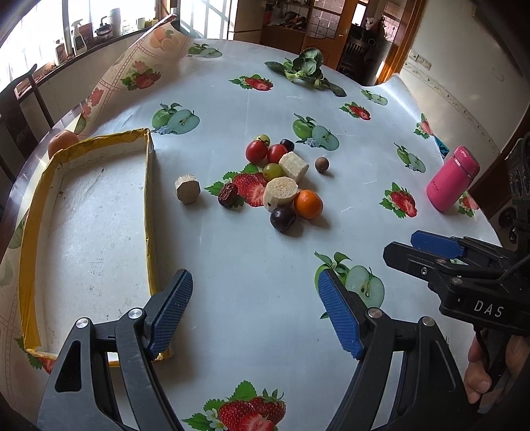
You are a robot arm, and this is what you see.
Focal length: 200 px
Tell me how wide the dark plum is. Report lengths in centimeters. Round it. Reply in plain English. 3 cm or so.
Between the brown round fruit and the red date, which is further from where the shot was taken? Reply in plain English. The brown round fruit is more distant.
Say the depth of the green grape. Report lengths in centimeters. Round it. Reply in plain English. About 26 cm.
